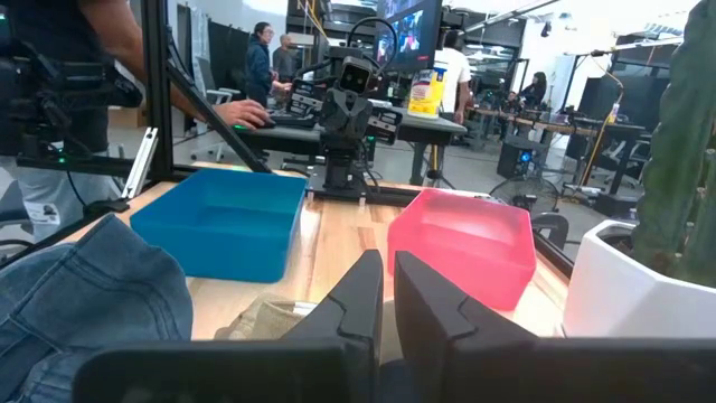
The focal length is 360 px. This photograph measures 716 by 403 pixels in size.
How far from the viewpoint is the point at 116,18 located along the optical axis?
27.71 inches

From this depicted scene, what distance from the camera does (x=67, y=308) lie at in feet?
0.75

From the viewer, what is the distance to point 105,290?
238 millimetres

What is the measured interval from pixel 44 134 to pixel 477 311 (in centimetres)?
92.3

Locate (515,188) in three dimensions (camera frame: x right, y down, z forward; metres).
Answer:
(1.278, -0.124, 2.877)

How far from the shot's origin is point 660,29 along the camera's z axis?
424.2 centimetres

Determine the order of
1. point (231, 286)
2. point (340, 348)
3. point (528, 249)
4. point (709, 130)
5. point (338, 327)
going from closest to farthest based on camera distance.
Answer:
point (340, 348), point (338, 327), point (709, 130), point (231, 286), point (528, 249)

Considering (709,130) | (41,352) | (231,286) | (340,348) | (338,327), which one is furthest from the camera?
(231,286)

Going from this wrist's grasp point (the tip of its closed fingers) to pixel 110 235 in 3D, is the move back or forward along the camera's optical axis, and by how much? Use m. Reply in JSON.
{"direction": "forward", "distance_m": 0.130}

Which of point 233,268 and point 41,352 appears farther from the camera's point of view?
point 233,268

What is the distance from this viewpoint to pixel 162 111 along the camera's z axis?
0.70m

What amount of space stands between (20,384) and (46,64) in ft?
2.23

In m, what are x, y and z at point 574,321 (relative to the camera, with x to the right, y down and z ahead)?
(0.213, 0.114, 0.349)

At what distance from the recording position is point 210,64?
14.429ft

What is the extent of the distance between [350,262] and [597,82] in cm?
511.0

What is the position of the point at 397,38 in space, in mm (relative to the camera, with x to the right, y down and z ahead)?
(144, -552, 1204)

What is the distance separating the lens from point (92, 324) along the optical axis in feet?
0.77

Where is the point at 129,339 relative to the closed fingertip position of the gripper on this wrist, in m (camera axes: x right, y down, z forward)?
(-0.153, 0.067, 0.118)

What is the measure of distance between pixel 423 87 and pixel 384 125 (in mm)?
636

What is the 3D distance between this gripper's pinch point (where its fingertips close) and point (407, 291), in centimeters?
2.2

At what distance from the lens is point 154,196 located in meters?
0.67

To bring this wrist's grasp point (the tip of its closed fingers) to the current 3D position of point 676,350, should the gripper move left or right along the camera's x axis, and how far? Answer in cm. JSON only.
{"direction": "right", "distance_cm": 2.1}

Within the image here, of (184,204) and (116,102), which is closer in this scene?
(184,204)

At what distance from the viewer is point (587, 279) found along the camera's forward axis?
1.077ft

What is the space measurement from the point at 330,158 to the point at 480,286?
0.42 m

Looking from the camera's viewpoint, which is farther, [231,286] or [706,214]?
[231,286]

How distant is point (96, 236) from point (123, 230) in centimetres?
1.6
